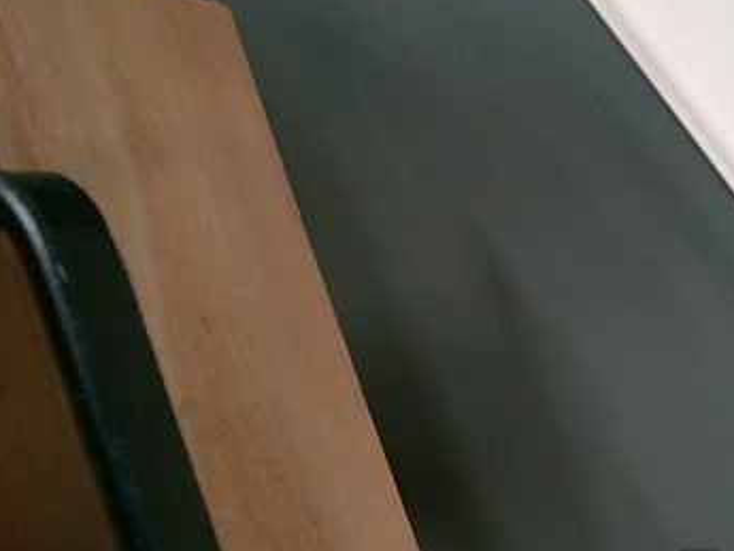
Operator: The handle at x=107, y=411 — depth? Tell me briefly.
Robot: Estimated at 11.2 cm.
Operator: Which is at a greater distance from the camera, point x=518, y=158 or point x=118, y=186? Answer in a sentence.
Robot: I think point x=518, y=158.
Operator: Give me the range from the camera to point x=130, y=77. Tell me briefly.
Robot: About 21.6 cm.
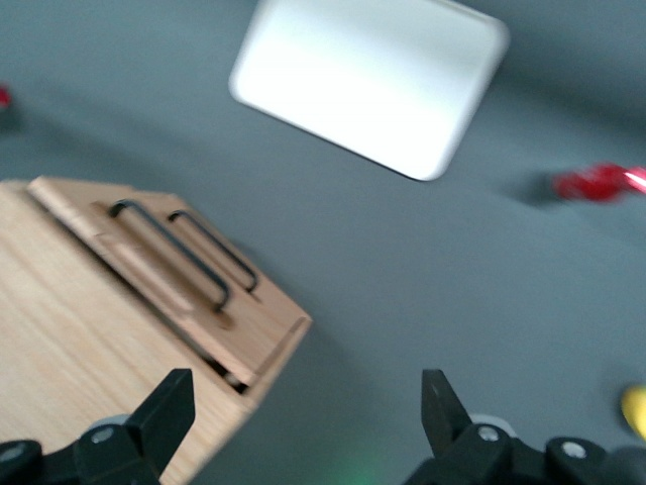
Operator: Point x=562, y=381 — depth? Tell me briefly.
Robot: Estimated at 64.6 cm.
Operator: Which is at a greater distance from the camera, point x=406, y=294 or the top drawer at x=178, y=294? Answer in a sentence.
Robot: I think point x=406, y=294.
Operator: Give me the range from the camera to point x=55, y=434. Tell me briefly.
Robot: About 37.1 cm.
